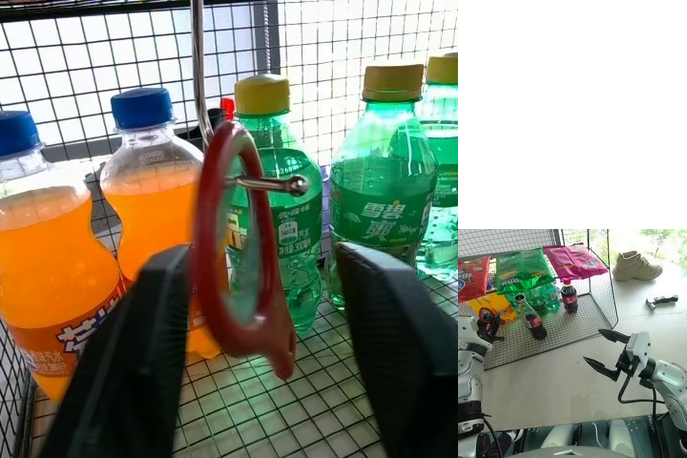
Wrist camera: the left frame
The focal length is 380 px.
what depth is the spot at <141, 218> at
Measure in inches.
7.6in from the camera.

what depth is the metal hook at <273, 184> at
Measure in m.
Roughly 0.091m.

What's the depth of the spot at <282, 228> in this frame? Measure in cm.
Somewhere near 21.6cm.

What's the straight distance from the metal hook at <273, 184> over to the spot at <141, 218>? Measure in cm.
Straight line: 11.6cm.

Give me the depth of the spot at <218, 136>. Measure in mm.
Looks like 84mm.

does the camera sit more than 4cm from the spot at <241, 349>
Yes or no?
Yes.

